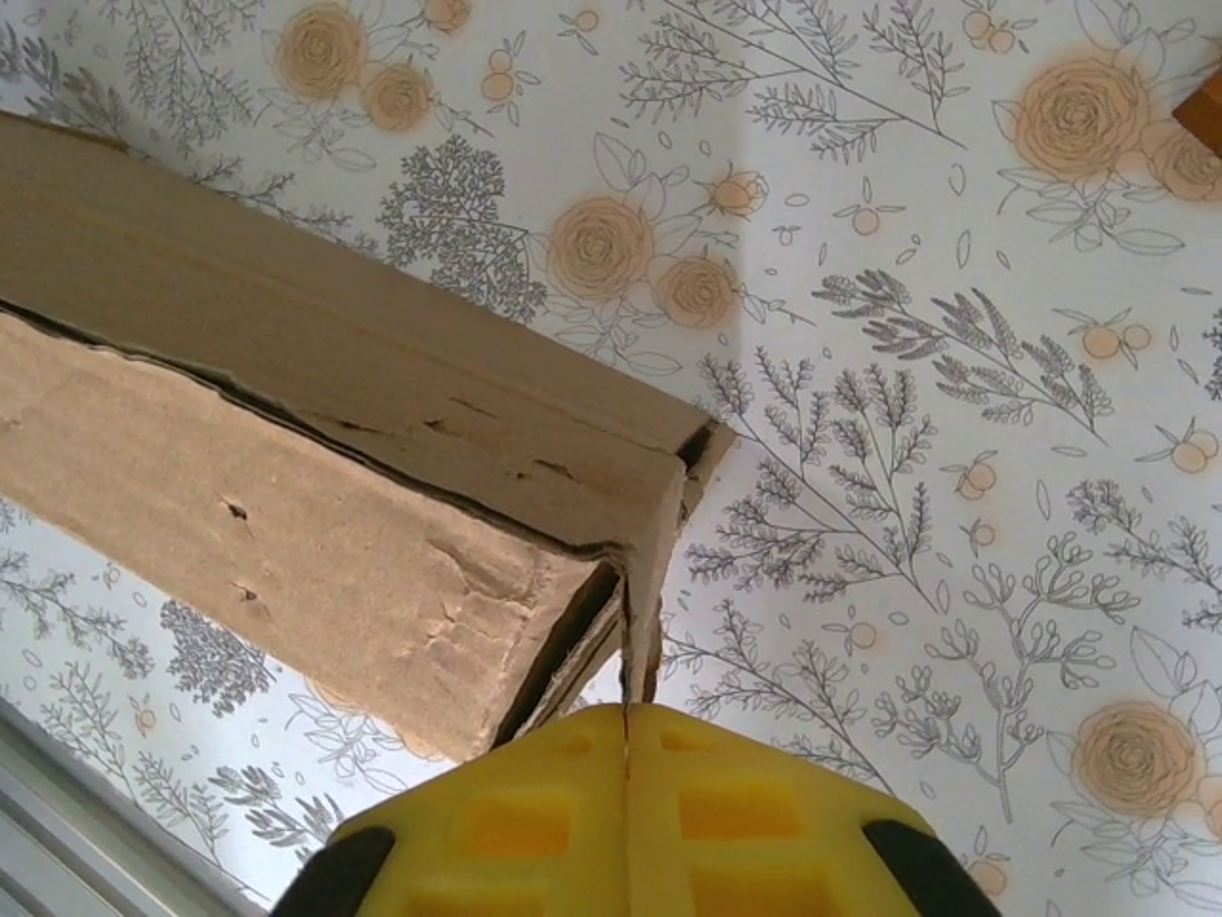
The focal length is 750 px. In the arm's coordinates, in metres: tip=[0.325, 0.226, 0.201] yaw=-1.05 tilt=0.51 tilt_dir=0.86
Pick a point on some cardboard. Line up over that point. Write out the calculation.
Cardboard: at (422, 501)
Going straight down, the gripper lands at: (711, 571)
Gap right in the picture ≈ -0.032 m
Gap up in the picture ≈ 0.030 m
Picture right, in the arm's axes = (cos(yaw), sin(yaw)) = (cos(-1.05), sin(-1.05)) = (0.498, -0.867)
Picture up, in the arm's axes = (-sin(yaw), cos(yaw)) = (0.867, 0.498)
Move = gap right × picture right + gap up × picture up = -0.032 × (0.498, -0.867) + 0.030 × (0.867, 0.498) = (0.010, 0.043) m
Goal = tip + move = (0.325, 0.226) + (0.010, 0.043) = (0.335, 0.269) m
Length of the move = √(0.010² + 0.043²) = 0.044 m
Lined up before the move (within 0.02 m)? 0.044 ≥ 0.02, so no
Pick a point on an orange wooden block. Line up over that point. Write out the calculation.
Orange wooden block: at (1194, 113)
Going straight down, the gripper lands at: (711, 571)
Gap right in the picture ≈ 0.161 m
Gap up in the picture ≈ 0.150 m
Picture right, in the arm's axes = (cos(yaw), sin(yaw)) = (cos(-1.05), sin(-1.05)) = (0.498, -0.867)
Picture up, in the arm's axes = (-sin(yaw), cos(yaw)) = (0.867, 0.498)
Move = gap right × picture right + gap up × picture up = 0.161 × (0.498, -0.867) + 0.150 × (0.867, 0.498) = (0.210, -0.065) m
Goal = tip + move = (0.325, 0.226) + (0.210, -0.065) = (0.535, 0.161) m
Length of the move = √(0.210² + (-0.065)²) = 0.220 m
Lined up before the move (within 0.02 m)? 0.220 ≥ 0.02, so no
